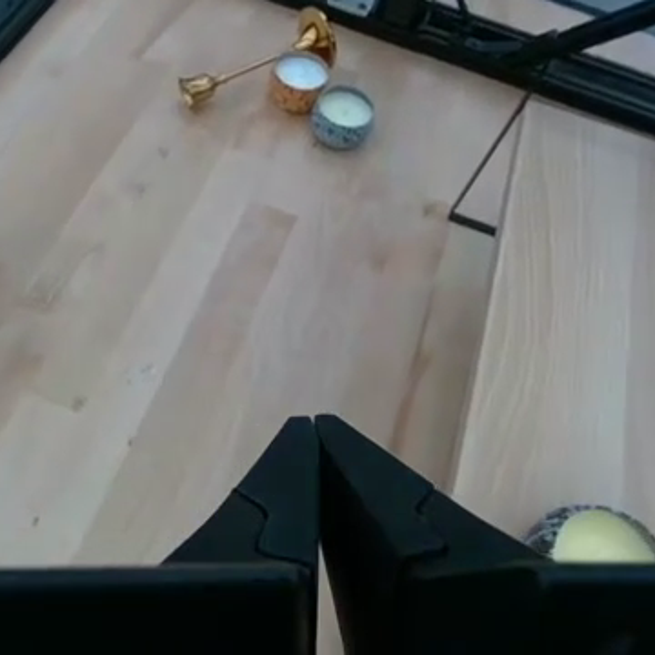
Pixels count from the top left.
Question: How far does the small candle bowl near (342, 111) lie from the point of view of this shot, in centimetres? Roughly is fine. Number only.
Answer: 59

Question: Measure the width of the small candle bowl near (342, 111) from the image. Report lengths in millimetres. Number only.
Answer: 62

